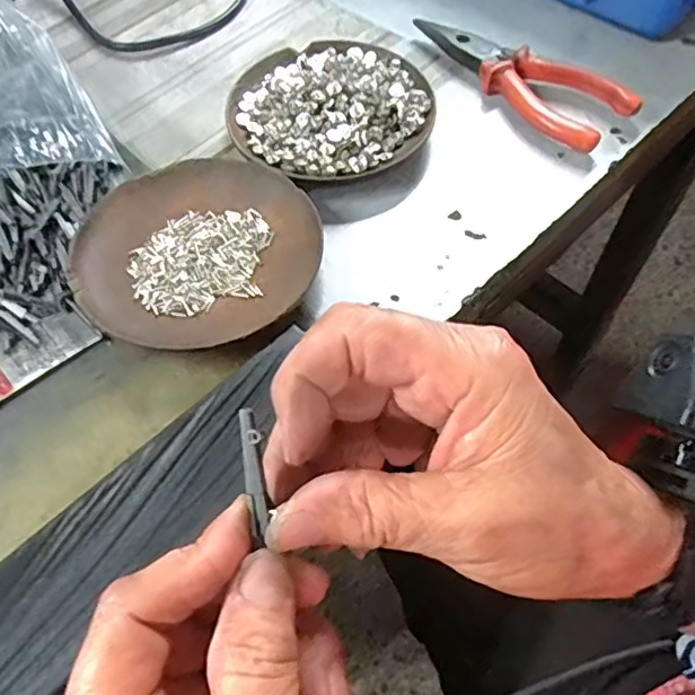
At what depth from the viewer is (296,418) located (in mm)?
171

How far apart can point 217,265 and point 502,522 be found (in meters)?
0.189

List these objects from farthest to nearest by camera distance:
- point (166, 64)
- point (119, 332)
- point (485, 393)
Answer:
1. point (166, 64)
2. point (119, 332)
3. point (485, 393)

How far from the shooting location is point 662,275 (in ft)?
3.678

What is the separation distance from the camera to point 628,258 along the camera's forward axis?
693mm

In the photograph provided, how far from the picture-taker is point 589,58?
1.332ft

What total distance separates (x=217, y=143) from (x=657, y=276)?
3.191 feet

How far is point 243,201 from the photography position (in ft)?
1.068

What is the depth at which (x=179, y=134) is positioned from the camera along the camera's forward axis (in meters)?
0.370

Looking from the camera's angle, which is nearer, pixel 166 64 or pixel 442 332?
pixel 442 332

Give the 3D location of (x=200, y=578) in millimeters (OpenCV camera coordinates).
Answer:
(-38, 59, 164)

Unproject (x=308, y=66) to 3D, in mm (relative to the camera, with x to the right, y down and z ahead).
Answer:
(-23, -163, 372)

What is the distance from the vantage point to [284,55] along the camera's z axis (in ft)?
1.257

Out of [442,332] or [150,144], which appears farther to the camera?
[150,144]

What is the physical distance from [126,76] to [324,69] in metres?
0.130

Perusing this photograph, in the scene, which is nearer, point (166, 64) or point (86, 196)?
point (86, 196)

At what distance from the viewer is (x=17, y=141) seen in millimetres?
318

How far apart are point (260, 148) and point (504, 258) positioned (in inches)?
5.60

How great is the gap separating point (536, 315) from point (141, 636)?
71.9cm

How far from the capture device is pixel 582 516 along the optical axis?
172mm

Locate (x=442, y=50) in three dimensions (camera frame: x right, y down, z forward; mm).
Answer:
(60, -186, 401)

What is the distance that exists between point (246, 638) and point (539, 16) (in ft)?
1.400

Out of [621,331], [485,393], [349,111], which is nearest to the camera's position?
[485,393]
